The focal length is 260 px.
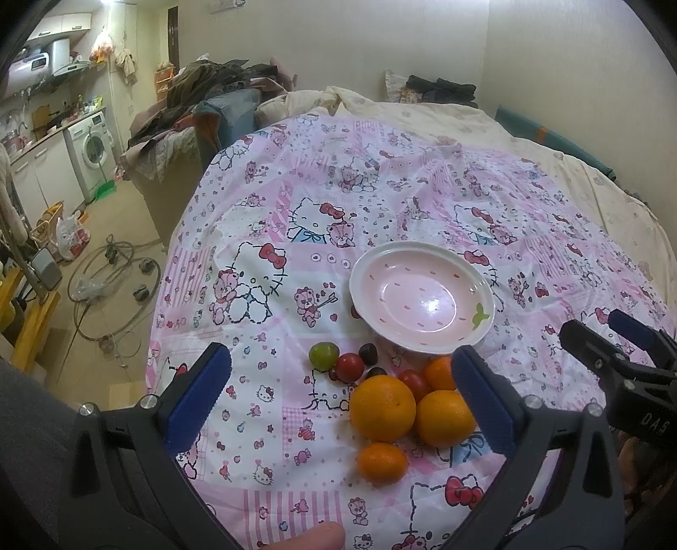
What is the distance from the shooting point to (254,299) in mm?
300

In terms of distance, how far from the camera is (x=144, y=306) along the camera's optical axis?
0.85 metres

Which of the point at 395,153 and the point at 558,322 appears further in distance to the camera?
the point at 395,153

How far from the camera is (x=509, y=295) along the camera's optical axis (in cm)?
34.4

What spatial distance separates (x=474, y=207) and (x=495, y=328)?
315 mm

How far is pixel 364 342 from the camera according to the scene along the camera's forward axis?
0.29 meters

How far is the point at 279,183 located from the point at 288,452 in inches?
17.24

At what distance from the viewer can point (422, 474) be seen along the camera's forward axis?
17.2cm

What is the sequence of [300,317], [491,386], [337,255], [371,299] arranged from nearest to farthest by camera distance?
[491,386] < [300,317] < [371,299] < [337,255]

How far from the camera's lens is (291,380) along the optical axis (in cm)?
23.9

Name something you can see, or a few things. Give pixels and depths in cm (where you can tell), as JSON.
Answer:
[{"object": "cream quilt", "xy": [466, 123], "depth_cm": 106.4}, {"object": "green fruit", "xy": [324, 354], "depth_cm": 25.0}, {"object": "washing machine", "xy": [95, 146]}, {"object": "pink plate", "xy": [423, 296], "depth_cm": 34.8}, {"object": "patterned cloth", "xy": [296, 254], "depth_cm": 36.1}]

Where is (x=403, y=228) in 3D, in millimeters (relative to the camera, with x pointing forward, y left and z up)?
(445, -110, 76)

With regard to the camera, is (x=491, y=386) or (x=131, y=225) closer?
(x=491, y=386)

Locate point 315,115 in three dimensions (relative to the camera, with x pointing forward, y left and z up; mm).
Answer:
(738, 80, 506)

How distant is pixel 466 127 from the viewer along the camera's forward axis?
1041 millimetres

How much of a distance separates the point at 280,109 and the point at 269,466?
3.099ft

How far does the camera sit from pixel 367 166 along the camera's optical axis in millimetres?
571

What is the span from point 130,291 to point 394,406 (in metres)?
1.20
